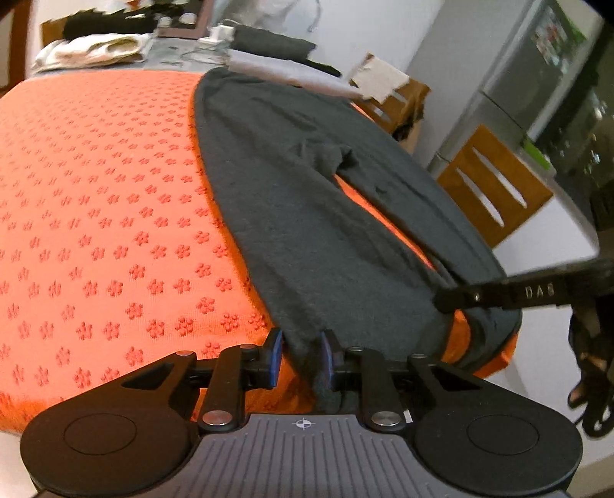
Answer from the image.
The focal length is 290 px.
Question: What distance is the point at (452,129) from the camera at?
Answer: 1.051 metres or so.

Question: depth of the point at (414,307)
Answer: Looks like 0.218 metres.

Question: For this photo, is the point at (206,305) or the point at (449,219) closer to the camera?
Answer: The point at (206,305) is nearer the lens.

